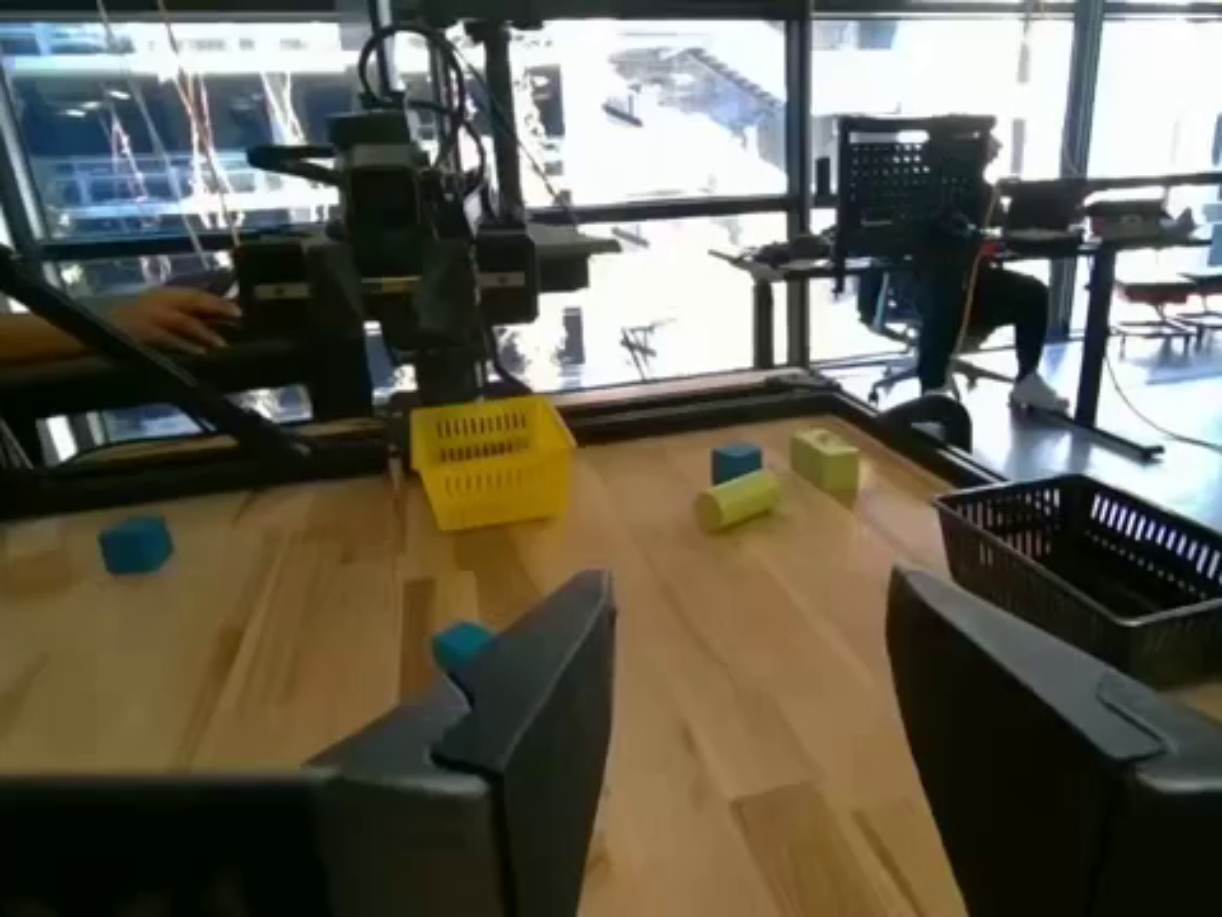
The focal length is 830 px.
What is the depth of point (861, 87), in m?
3.632
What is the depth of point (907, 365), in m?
3.551
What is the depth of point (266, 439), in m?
0.689
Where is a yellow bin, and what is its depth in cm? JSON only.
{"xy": [523, 472], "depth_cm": 59.4}
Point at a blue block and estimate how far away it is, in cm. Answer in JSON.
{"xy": [138, 546], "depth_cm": 54.8}
